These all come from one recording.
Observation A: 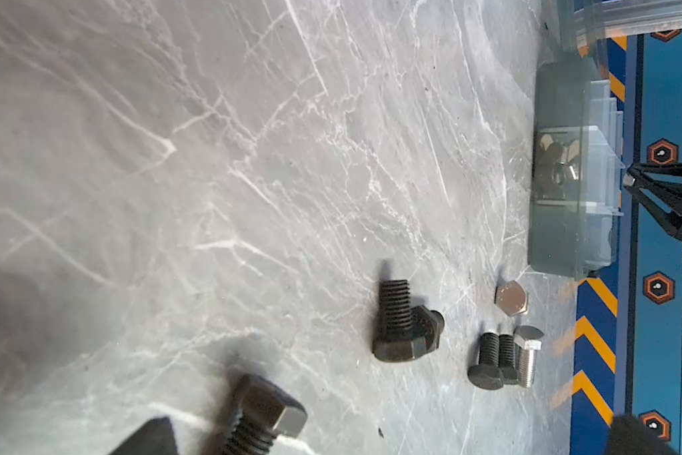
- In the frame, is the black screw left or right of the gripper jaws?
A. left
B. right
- B
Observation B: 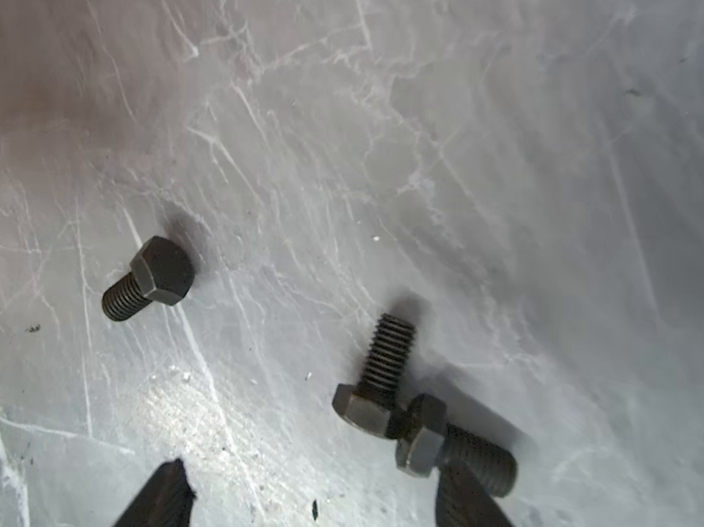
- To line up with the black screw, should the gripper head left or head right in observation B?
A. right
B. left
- B
